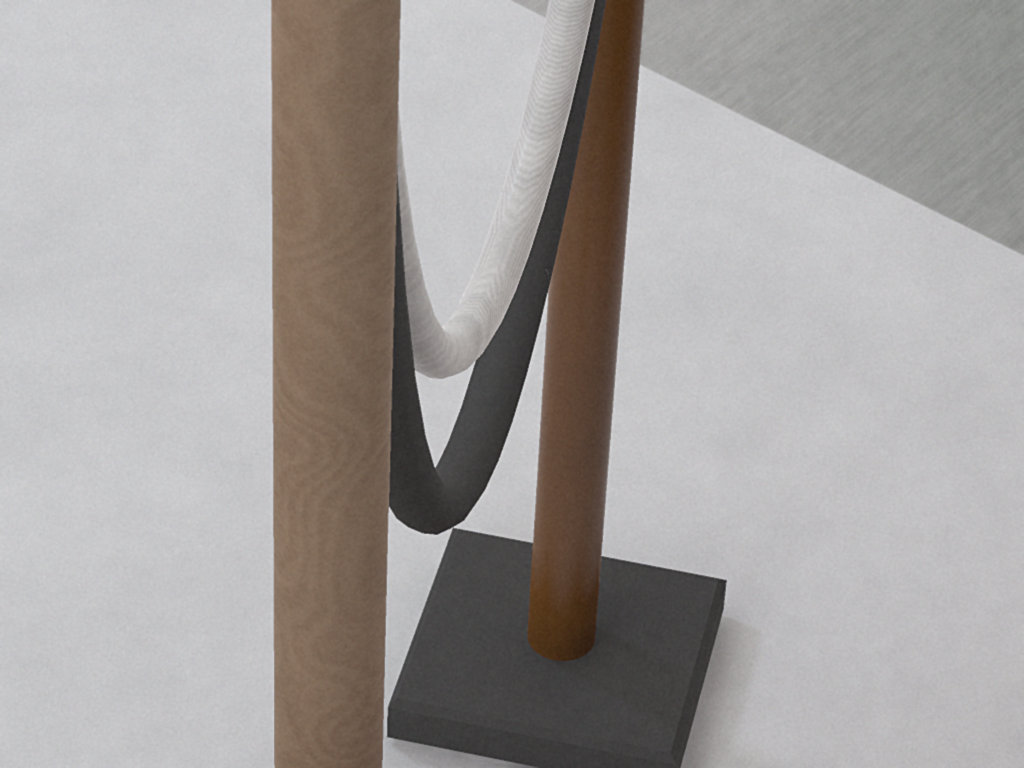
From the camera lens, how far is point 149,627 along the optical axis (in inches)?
37.83

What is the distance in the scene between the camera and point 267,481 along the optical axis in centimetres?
100.6

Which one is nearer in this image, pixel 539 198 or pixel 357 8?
pixel 357 8

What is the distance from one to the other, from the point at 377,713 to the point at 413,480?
0.049m

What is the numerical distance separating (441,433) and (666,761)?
0.149 metres

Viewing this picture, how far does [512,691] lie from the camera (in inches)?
36.52

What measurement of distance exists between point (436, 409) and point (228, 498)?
0.069 meters

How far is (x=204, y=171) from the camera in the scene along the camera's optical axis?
3.641ft

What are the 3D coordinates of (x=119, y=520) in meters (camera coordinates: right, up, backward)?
(-0.107, -0.037, -0.991)

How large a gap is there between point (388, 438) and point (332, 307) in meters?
0.035

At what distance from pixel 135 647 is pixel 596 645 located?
12.2cm

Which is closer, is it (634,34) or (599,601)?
(634,34)

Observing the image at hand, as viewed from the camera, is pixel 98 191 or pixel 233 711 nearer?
pixel 233 711

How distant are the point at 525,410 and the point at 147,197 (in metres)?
0.147

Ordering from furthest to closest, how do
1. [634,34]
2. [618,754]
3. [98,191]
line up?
[98,191], [618,754], [634,34]

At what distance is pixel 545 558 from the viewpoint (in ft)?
3.003

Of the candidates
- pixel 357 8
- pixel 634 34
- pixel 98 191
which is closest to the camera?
pixel 357 8

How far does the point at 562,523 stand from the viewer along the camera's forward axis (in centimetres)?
90.5

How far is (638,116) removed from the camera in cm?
114.0

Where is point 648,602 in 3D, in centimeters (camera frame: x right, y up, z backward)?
(3.6, -5.8, -95.4)

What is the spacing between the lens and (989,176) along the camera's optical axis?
2.363 meters

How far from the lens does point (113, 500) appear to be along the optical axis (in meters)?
0.997

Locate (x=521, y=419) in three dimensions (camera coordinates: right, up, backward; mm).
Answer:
(3, -10, -1029)
